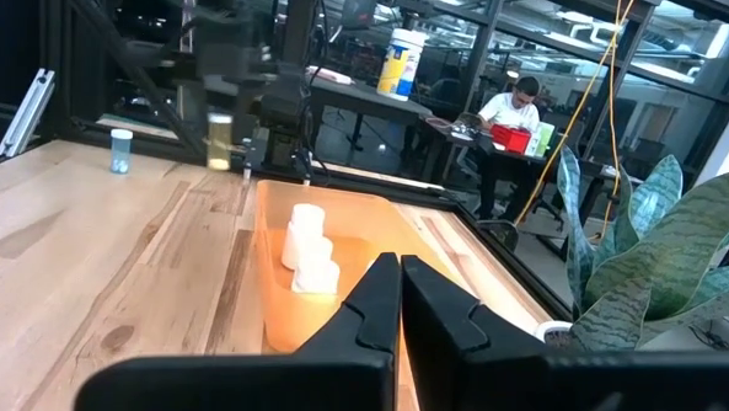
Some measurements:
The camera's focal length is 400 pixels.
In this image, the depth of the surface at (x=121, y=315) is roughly 0.330 m.
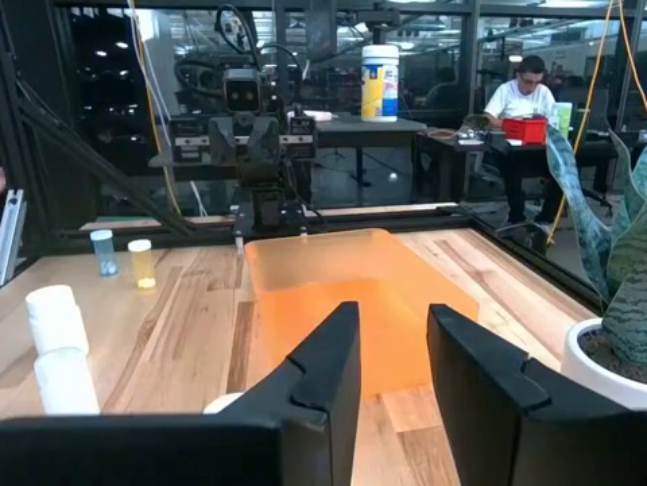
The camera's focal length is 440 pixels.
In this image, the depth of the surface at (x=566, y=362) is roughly 0.300 m.
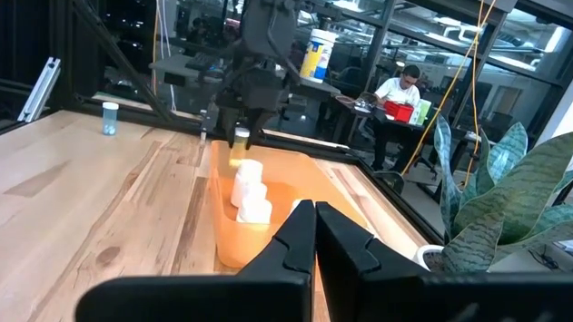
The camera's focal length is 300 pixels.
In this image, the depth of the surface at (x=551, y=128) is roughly 3.794 m.
